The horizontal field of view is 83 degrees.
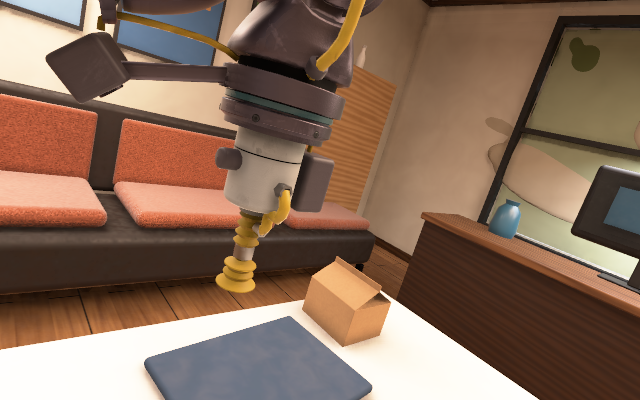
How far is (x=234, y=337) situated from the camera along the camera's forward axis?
0.676m

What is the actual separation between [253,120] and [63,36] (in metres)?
2.547

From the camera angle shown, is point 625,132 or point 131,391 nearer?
point 131,391

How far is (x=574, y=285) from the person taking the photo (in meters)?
1.869

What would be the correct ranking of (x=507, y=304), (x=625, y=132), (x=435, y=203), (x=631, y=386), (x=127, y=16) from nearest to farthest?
(x=127, y=16) < (x=631, y=386) < (x=507, y=304) < (x=625, y=132) < (x=435, y=203)

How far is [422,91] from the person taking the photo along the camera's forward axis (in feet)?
12.844

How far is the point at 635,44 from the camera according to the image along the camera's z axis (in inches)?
103.86

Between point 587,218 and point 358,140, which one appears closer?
point 587,218

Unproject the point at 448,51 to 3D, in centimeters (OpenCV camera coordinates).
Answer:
(131.8, -152.3, 372.2)

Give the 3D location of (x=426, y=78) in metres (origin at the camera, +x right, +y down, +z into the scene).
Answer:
(1.141, -1.302, 3.889)

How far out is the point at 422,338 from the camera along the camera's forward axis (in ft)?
2.985

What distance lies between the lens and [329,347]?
29.99 inches

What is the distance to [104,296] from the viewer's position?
6.235 ft

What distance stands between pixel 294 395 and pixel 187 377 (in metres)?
0.169

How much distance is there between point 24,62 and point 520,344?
3203 millimetres

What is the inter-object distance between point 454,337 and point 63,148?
2.517 metres

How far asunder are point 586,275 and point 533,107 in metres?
1.673

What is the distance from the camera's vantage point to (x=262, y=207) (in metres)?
0.199

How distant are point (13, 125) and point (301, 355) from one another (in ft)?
6.050

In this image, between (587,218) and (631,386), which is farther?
(587,218)

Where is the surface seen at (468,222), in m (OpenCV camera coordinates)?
(1.083, 0.164, 2.648)

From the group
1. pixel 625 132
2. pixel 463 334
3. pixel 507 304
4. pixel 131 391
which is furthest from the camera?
pixel 625 132

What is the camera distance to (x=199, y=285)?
226.9 cm
